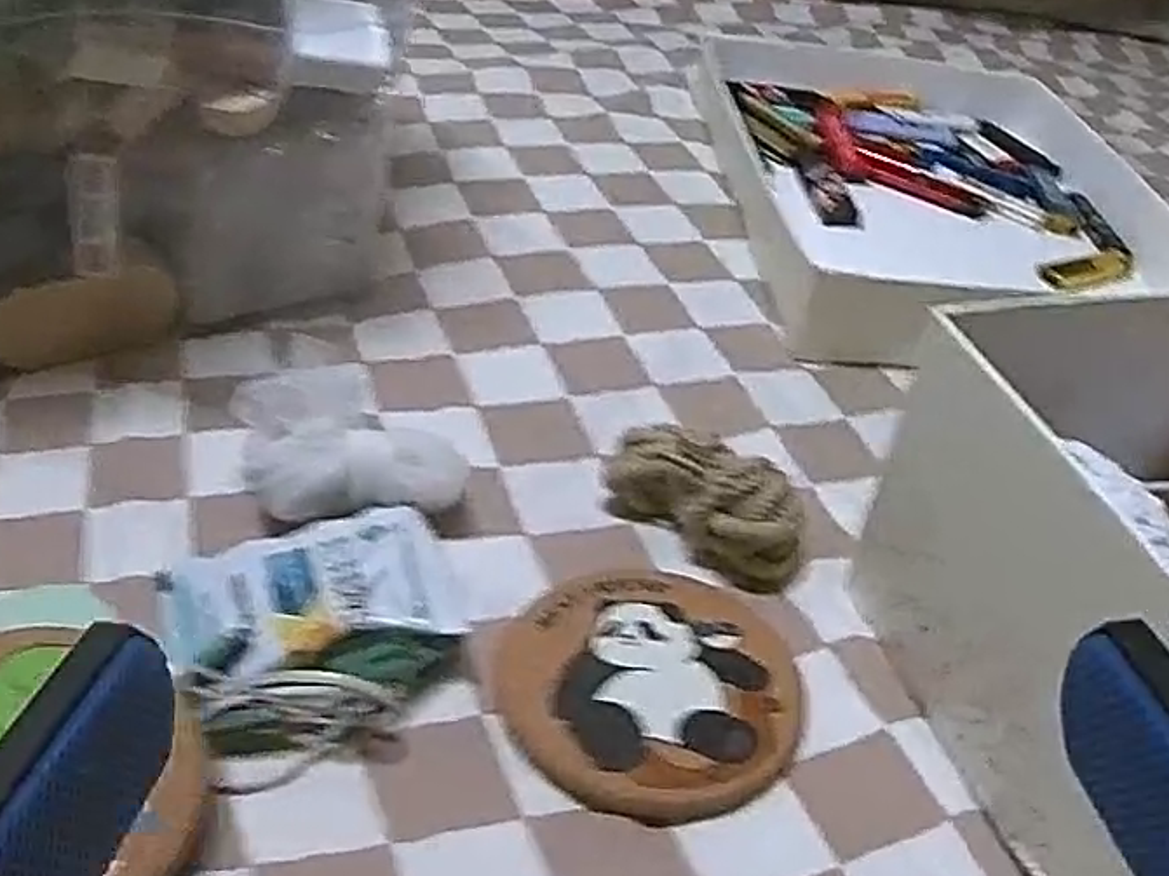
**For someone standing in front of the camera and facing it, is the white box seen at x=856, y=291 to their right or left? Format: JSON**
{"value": "left"}

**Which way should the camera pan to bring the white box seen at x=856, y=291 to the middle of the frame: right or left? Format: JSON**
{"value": "right"}

